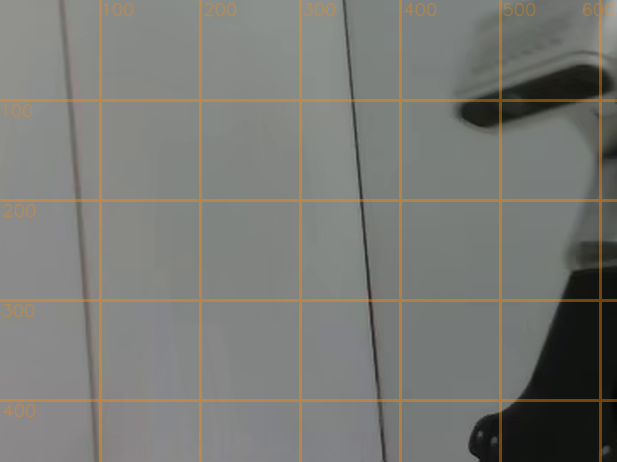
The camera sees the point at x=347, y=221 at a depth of 96.2 centimetres.
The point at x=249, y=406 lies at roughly 77.8 centimetres from the camera.
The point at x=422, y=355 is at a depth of 96.5 centimetres.
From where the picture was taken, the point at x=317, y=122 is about 92.8 centimetres away.
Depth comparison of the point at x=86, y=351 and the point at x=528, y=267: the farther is the point at x=528, y=267.
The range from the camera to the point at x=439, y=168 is 96.3 centimetres.
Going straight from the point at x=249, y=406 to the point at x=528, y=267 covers 29.9 centimetres.
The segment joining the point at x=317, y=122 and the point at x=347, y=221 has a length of 9.9 centimetres.
